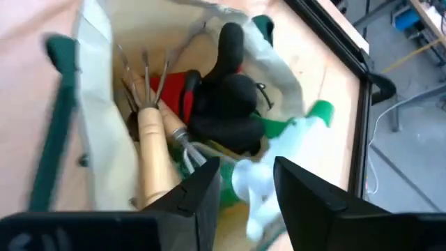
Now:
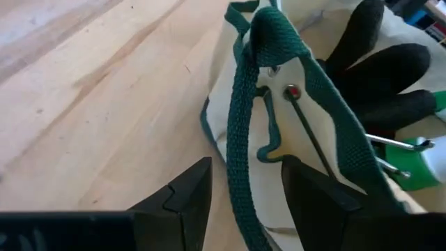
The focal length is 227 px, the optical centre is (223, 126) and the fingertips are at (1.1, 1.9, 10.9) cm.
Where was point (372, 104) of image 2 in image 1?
[217, 122]
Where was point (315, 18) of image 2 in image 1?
[199, 28]
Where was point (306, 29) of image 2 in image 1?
[195, 36]
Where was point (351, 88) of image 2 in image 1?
[213, 103]
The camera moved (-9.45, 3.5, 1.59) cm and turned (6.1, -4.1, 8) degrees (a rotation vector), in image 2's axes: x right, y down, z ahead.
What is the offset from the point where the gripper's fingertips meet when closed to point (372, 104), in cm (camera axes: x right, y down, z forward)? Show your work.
Match in image 1: (217, 122)
Lens distortion: small
Corrected for the turn = (217, 122) rotated by (-6.1, 4.1, -8) degrees = (234, 146)
Shift in x = 234 − 372 = -138 px
Pixels from centre = 234 − 223 = 11 px
Depth = (focal length × move right − pixels from centre × move ahead) / shift = (227 × (-9.45) − 11 × 1.59) / (-138) = (-2145.15 − 17.49) / (-138) = -2162.64 / (-138) = 15.7 cm
Right of the camera ≈ 10.5 cm
Down from the camera ≈ -1.5 cm
From the fingertips = (right, down, depth) − fingertips = (10.5, -1.5, 15.7) − (1.1, 1.9, 10.9) = (9.4, -3.4, 4.8) cm
Would closing now pinch that exact spot? no
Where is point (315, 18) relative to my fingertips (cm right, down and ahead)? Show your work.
Match in image 1: (199, 28)
Lens distortion: small
Corrected for the turn = (199, 28) rotated by (-6.1, 4.1, -8) degrees = (205, 59)
Shift in x = 205 − 315 = -110 px
Pixels from centre = 205 − 223 = -18 px
Depth = (focal length × move right − pixels from centre × move ahead) / shift = (227 × (-9.45) − (-18) × 1.59) / (-110) = (-2145.15 − (-28.62)) / (-110) = -2116.53 / (-110) = 19.2 cm
Right of the camera = (x − centre x) × depth / focal length = (315 − 223) × 19.2 / 227 = 7.8 cm
Down from the camera = (y − centre y) × depth / focal length = (18 − 126) × 19.2 / 227 = -9.1 cm
From the fingertips = (right, down, depth) − fingertips = (7.8, -9.1, 19.2) − (1.1, 1.9, 10.9) = (6.7, -11.0, 8.3) cm
Would closing now pinch that exact spot? no
